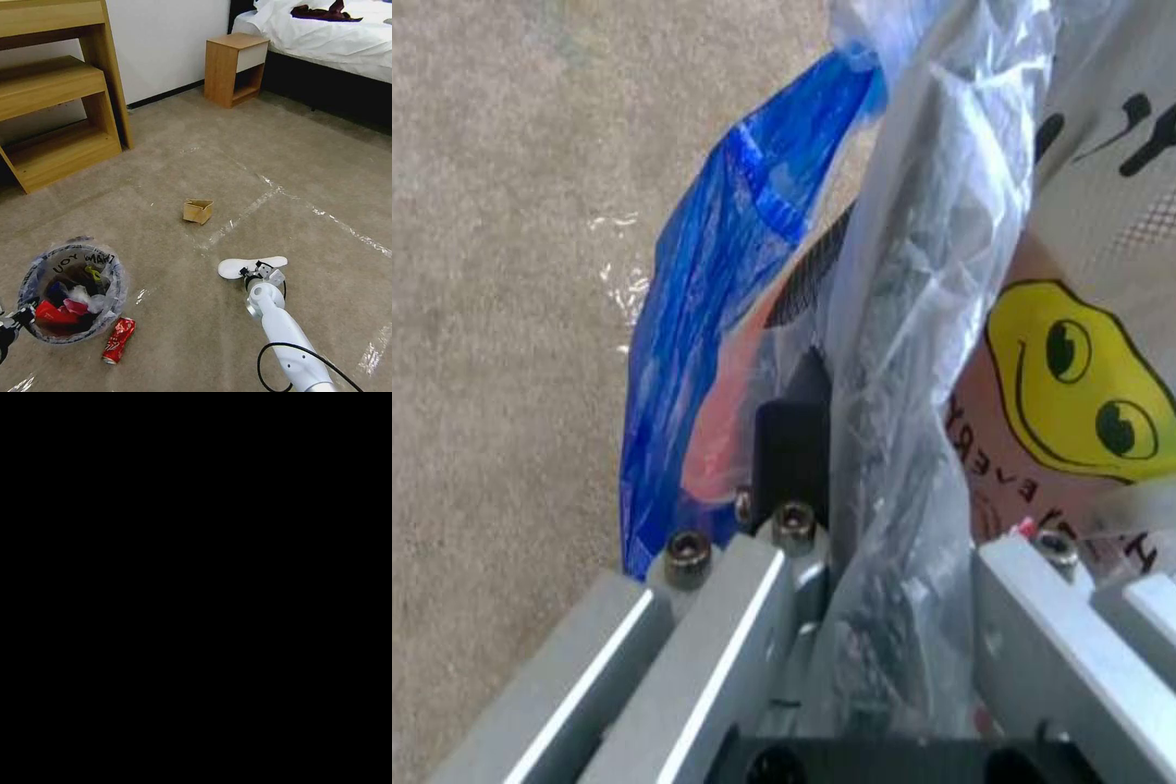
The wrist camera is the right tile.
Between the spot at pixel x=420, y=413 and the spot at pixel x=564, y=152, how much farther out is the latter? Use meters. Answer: 0.087 m
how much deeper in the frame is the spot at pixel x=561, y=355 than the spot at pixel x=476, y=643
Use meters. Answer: 0.068 m
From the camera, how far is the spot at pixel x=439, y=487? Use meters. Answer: 0.344 m
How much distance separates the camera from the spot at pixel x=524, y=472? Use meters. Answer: 0.363 m
